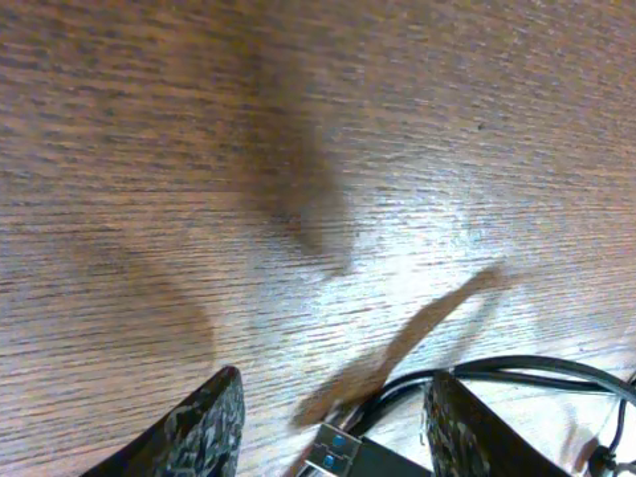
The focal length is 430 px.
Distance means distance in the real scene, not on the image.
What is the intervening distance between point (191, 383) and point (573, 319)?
136 millimetres

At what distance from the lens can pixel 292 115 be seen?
0.081 meters

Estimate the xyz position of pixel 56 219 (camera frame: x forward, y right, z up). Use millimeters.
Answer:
(76, -45, 3)

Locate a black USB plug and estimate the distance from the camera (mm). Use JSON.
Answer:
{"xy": [343, 455], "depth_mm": 131}

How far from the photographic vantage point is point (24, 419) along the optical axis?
94 mm

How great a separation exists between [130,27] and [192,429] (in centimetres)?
6.2

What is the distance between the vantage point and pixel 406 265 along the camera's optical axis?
11.1 cm

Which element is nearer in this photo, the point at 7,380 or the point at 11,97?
the point at 11,97

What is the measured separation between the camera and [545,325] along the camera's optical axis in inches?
5.91

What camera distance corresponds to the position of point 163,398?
0.342 ft

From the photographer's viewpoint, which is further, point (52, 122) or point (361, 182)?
point (361, 182)

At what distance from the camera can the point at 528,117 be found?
0.330ft

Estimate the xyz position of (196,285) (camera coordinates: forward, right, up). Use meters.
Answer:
(0.092, -0.025, -0.010)

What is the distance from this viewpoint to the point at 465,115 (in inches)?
3.72

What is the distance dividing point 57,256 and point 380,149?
6.5cm

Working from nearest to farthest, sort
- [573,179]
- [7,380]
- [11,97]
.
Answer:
1. [11,97]
2. [7,380]
3. [573,179]

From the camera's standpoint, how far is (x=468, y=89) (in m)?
0.091
